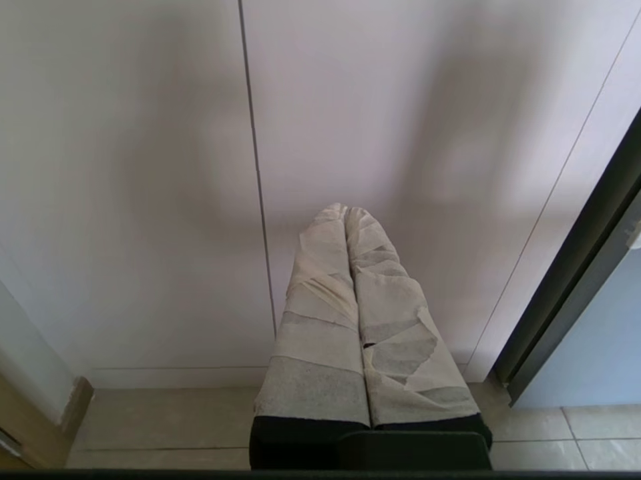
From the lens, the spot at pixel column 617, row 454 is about 41.4 in away.
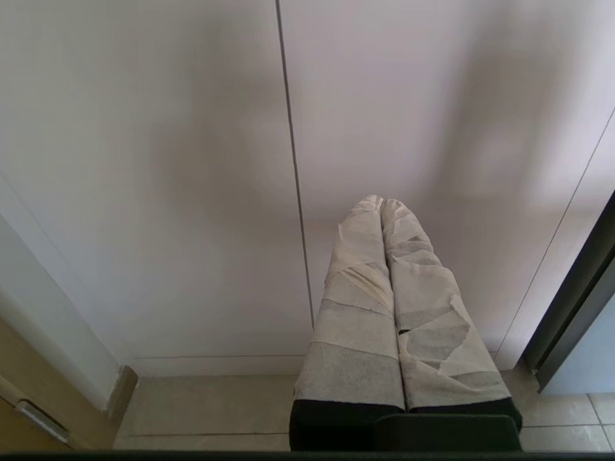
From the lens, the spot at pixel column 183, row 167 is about 26.2 in away.
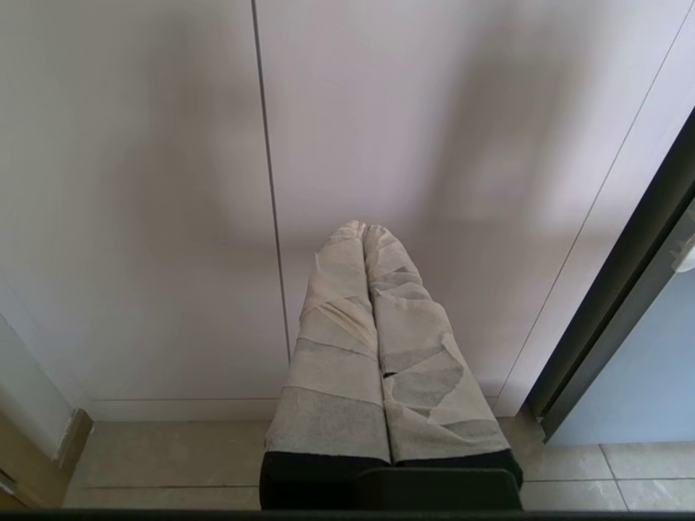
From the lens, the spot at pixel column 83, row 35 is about 19.4 in away.
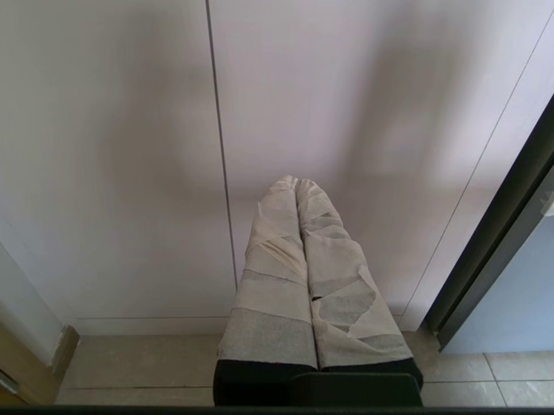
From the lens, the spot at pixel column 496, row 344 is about 41.8 in away.
